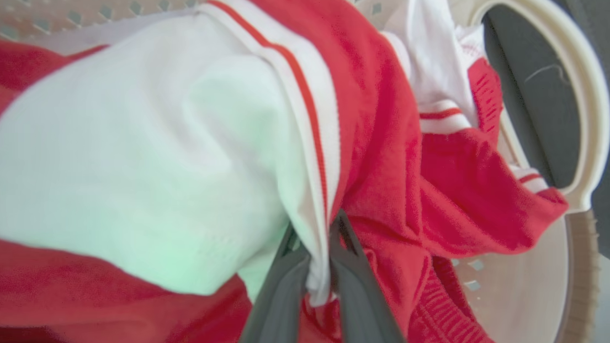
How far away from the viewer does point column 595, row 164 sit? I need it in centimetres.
roughly 10.3 centimeters

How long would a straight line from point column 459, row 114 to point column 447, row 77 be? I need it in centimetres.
roughly 1.8 centimeters

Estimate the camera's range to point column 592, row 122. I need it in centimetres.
roughly 10.2 centimeters

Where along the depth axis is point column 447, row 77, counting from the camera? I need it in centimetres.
roughly 12.7 centimeters

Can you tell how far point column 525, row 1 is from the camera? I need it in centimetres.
roughly 11.0 centimeters

